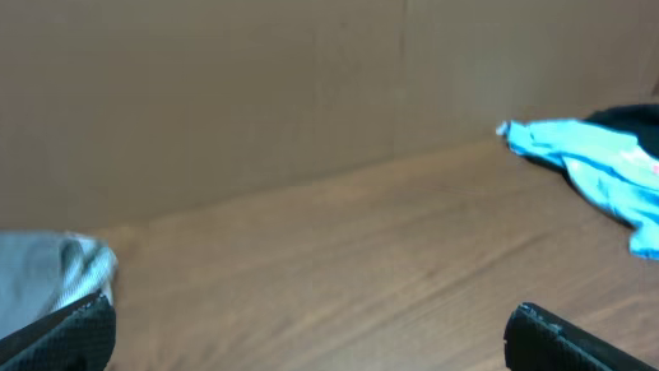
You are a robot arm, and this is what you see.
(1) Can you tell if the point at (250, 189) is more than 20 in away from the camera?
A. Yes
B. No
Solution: A
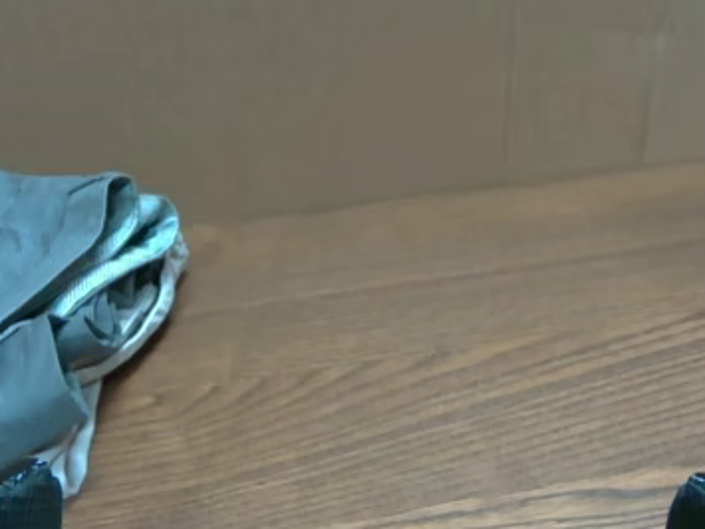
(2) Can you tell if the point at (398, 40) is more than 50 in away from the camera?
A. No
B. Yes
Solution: A
